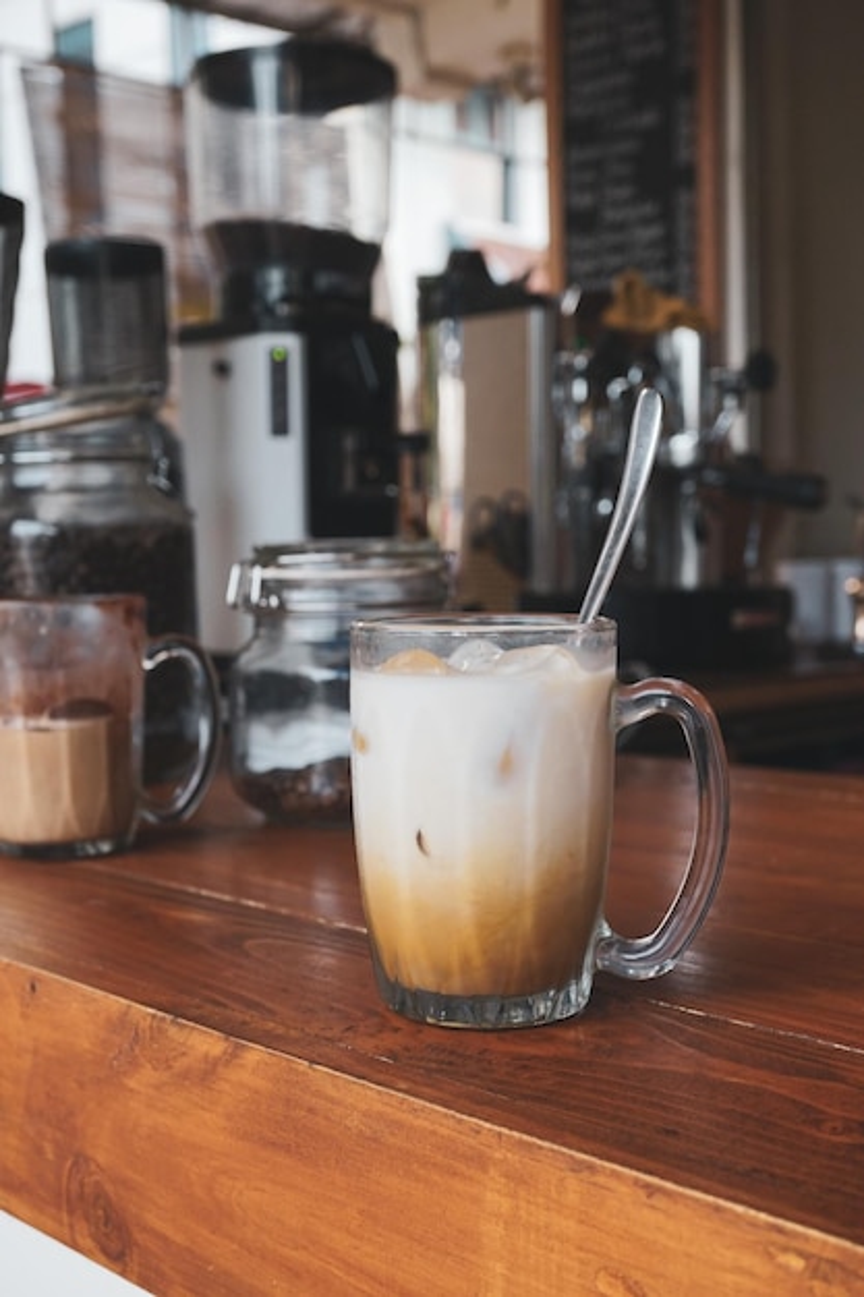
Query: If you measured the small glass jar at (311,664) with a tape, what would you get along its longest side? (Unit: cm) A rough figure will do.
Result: 13 cm.
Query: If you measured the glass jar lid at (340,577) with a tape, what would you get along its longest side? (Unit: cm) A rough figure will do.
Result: 10 cm.
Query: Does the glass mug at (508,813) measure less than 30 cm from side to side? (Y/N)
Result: Y.
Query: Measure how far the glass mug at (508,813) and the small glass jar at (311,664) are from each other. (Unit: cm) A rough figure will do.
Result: 31 cm.
